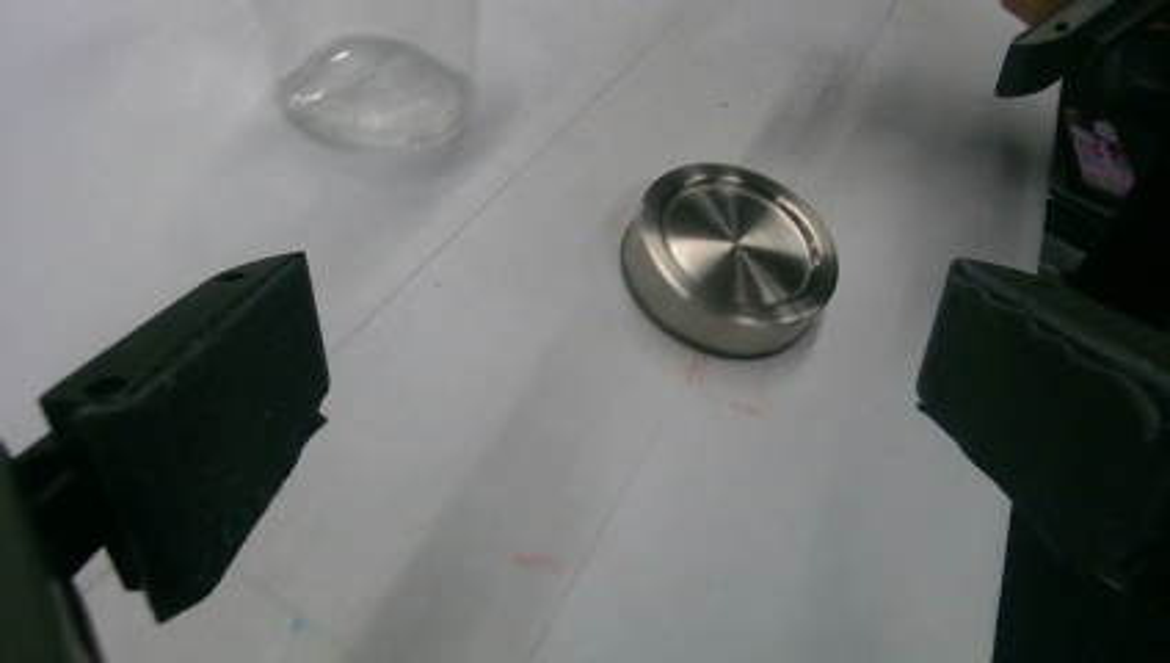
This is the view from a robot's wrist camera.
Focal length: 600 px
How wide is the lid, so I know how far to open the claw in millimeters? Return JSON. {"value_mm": 70}
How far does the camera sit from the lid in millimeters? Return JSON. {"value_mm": 201}
